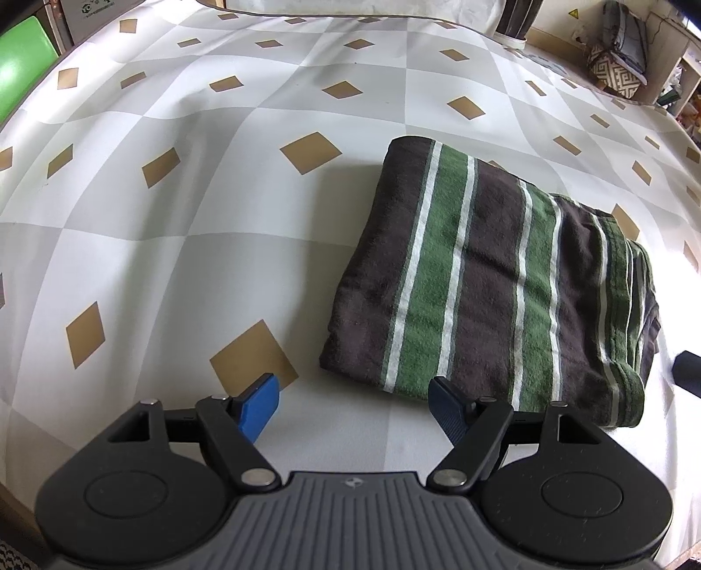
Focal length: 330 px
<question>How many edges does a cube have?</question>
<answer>Twelve edges</answer>
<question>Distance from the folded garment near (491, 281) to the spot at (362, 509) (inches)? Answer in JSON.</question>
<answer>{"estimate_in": 7.2}</answer>
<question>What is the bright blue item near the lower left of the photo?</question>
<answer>A blue gripper fingertip</answer>
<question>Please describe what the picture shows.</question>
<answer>A robotic gripper is positioned before a folded, striped piece of fabric lying on a white and grey checked surface with brown diamond shapes.</answer>
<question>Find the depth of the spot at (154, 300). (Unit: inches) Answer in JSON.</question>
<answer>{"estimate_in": 8.3}</answer>
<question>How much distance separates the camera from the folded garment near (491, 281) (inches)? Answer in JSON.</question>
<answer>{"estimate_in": 8.0}</answer>
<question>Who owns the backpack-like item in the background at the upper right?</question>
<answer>The photo does not show who owns it.</answer>
